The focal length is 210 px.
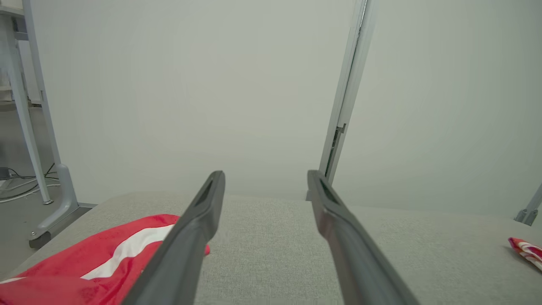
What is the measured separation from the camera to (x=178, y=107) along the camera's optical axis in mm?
678

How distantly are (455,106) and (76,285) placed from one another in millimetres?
1028

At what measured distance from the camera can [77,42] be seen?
0.59 m

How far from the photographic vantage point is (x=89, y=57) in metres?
0.61

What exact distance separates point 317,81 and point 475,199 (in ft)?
2.80

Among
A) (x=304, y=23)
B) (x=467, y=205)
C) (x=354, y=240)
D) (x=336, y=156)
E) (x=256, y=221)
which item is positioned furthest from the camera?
(x=467, y=205)

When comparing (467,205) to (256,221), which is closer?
(256,221)

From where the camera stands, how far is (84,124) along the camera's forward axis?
2.245 feet

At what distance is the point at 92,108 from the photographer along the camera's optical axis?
666 mm

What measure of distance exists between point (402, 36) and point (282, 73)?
1.257 feet

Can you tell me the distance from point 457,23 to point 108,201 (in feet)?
3.50

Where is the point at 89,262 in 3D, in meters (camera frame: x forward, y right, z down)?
(0.255, -0.231, 0.131)

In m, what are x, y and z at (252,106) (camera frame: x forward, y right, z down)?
(0.685, -0.059, -0.180)

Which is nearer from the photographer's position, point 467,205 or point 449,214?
point 449,214

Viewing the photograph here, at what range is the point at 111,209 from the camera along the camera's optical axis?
383mm

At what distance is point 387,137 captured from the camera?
2.420ft

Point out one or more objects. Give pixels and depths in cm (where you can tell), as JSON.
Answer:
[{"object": "folded garment", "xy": [527, 250]}, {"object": "table leg", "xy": [31, 145]}, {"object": "loose garment", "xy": [84, 253], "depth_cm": 26.4}]

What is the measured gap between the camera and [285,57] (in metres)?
0.63
